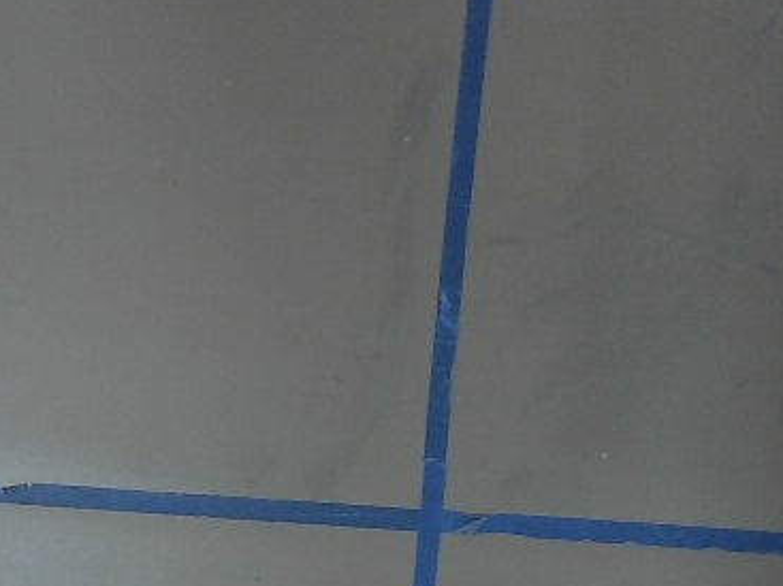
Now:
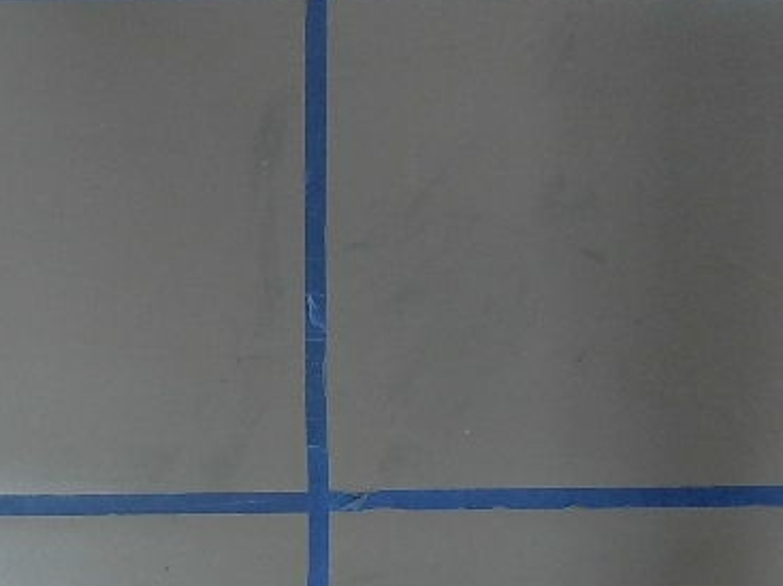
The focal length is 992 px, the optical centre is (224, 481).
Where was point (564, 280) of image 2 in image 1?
[732, 296]
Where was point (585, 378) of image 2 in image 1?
[744, 408]
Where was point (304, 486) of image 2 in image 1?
[416, 503]
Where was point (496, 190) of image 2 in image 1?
[666, 188]
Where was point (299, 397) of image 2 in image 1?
[420, 405]
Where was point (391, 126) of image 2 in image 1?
[554, 107]
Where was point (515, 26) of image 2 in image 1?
[708, 0]
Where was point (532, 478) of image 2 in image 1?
[671, 514]
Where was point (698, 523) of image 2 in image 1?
out of view
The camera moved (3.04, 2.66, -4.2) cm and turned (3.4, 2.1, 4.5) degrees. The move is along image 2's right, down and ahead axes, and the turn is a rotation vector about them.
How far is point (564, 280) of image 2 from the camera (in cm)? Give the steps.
Same point in image 1: (732, 296)
Lens distortion: small
With the camera's turn undone = (732, 296) rotated by (-3.4, -2.1, -4.5) degrees = (669, 322)
Shift in x = 669 − 564 = 105 px
Pixels from centre = 669 − 224 = 445 px
Depth = (focal length × move right − pixels from centre × move ahead) ÷ shift = (992 × 3.04 − 445 × (-4.2)) ÷ 105 = (3015.68 − (-1869)) ÷ 105 = 4884.68 ÷ 105 = 46.5 cm
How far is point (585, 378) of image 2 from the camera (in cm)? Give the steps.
Same point in image 1: (744, 408)
Lens distortion: small
With the camera's turn undone = (744, 408) rotated by (-3.4, -2.1, -4.5) degrees = (692, 429)
Shift in x = 692 − 585 = 107 px
Pixels from centre = 692 − 224 = 468 px
Depth = (focal length × move right − pixels from centre × move ahead) ÷ shift = (992 × 3.04 − 468 × (-4.2)) ÷ 107 = (3015.68 − (-1965.6)) ÷ 107 = 4981.28 ÷ 107 = 46.6 cm
